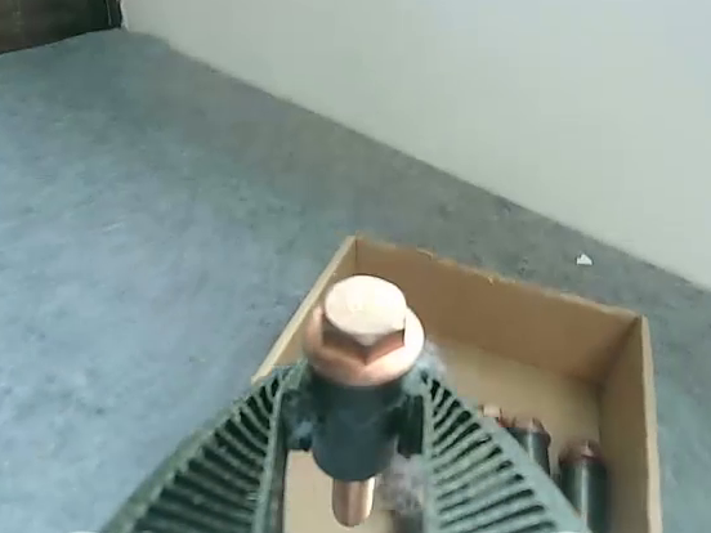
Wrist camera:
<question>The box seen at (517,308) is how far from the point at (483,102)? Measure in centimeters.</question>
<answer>19.0</answer>
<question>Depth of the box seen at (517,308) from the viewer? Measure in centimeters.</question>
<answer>28.1</answer>
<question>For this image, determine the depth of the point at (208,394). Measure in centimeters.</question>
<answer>28.4</answer>
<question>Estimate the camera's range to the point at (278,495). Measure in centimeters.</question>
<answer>9.2</answer>
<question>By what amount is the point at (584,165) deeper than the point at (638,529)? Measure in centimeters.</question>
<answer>19.3</answer>
